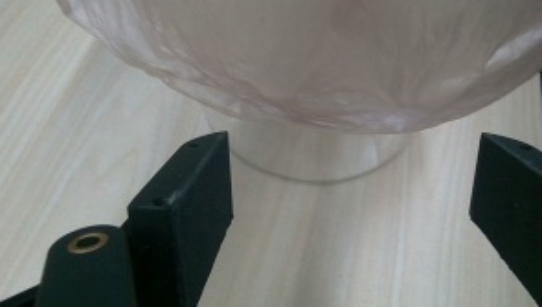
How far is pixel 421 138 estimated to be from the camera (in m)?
0.232

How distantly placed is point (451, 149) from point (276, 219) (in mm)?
111

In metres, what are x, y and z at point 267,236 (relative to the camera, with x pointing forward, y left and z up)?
(0.213, 0.001, -0.043)

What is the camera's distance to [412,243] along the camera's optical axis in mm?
209

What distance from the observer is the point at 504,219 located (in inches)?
3.42

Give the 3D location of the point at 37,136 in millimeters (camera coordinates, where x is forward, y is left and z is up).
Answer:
(239, 130, 10)

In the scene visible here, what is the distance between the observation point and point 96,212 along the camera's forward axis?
0.725 ft

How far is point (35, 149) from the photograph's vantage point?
23.6cm

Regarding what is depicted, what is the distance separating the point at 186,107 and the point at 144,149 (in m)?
0.034

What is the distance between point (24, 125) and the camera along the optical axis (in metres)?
0.242

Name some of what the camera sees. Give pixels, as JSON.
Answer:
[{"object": "bag", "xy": [361, 22]}]

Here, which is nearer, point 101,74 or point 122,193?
point 122,193

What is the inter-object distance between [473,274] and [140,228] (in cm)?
18.9

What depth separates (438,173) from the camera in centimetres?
22.3

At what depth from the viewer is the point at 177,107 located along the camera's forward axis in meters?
0.244

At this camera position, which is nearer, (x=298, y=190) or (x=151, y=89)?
(x=298, y=190)

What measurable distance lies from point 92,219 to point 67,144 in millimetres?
48
